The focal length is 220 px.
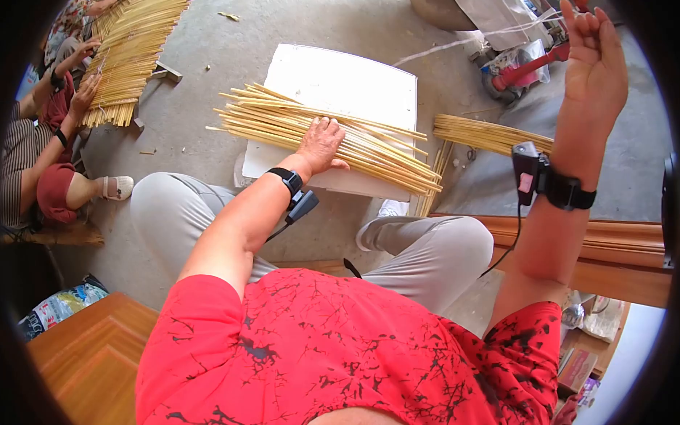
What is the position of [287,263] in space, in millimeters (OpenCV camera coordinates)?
(-182, 177, 745)

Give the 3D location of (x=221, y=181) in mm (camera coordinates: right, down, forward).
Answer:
(-402, -104, 674)

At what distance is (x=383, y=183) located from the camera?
1.790 feet

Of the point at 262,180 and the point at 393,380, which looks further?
the point at 262,180

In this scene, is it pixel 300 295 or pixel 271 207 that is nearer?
pixel 300 295

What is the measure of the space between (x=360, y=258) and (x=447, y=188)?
478 mm

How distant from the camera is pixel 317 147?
42.8 centimetres

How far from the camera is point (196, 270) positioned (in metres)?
0.192

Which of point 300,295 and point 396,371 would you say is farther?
point 300,295

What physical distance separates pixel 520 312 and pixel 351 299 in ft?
0.709

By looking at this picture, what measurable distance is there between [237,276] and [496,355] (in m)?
0.303

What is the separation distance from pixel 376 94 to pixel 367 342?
1.907 ft

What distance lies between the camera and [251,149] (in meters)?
0.486

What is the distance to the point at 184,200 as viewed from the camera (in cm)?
29.8

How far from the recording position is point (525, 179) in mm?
174

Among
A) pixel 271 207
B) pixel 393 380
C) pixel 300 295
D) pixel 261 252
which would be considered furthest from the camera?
pixel 261 252

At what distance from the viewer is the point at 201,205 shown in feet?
1.090

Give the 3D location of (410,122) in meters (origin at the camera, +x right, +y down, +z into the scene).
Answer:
(0.200, -0.255, 0.575)

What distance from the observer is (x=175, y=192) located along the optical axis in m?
0.282

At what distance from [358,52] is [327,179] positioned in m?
0.658

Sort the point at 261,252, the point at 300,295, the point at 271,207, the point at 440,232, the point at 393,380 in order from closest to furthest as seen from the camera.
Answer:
the point at 393,380 → the point at 300,295 → the point at 271,207 → the point at 440,232 → the point at 261,252

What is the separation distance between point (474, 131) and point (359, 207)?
0.518 m

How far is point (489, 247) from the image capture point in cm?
36.5
